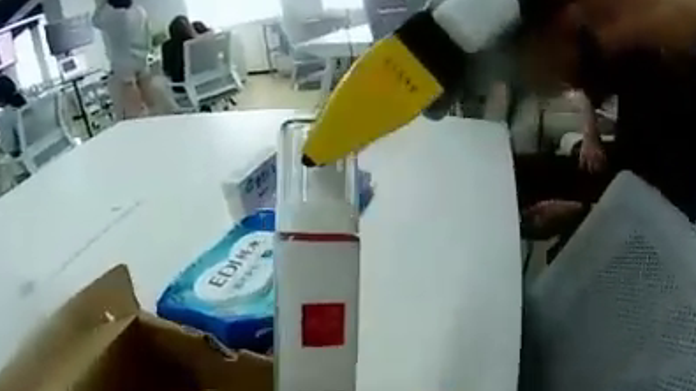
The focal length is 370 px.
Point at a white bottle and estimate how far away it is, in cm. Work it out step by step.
Location: (316, 203)
Endpoints: (275, 283), (358, 283)
Size in the image = 358 - 275 = 83 px
Real size ≈ 2.7 cm
Depth = focal length × real size / size in the image = 370 × 2.7 / 83 = 12.0 cm
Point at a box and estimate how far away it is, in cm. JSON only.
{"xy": [104, 356], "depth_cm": 20.8}
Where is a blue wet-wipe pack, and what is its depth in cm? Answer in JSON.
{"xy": [221, 295], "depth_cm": 31.8}
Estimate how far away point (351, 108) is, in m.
0.108
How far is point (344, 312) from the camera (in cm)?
12.1
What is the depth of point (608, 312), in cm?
19.4
